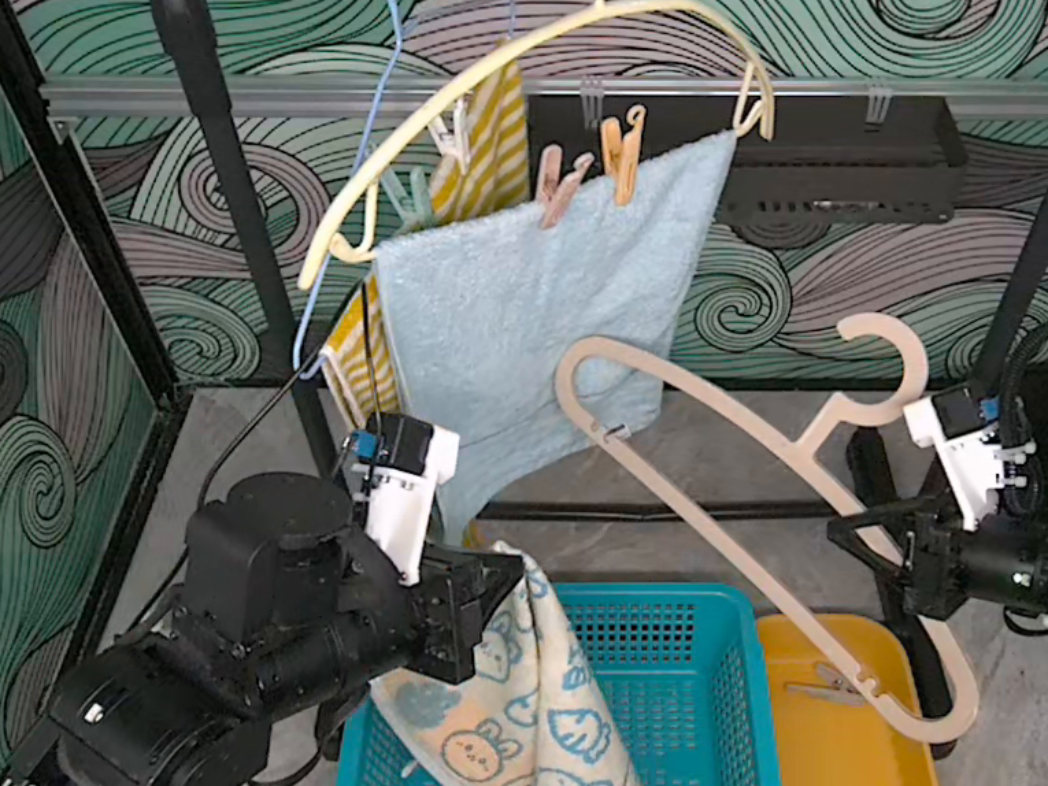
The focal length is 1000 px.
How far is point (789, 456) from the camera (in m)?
0.727
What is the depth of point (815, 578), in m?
1.057
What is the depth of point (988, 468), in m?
0.641
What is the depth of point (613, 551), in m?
1.086
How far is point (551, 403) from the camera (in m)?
0.844
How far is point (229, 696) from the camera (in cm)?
45.9
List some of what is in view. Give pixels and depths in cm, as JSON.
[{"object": "blue wire hanger", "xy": [352, 180], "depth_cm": 55.3}]
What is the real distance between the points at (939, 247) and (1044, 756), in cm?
56.1
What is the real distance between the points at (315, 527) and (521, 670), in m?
0.268
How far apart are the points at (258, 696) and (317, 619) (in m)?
0.044
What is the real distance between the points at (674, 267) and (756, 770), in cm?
41.3
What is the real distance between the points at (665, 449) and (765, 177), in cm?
46.0
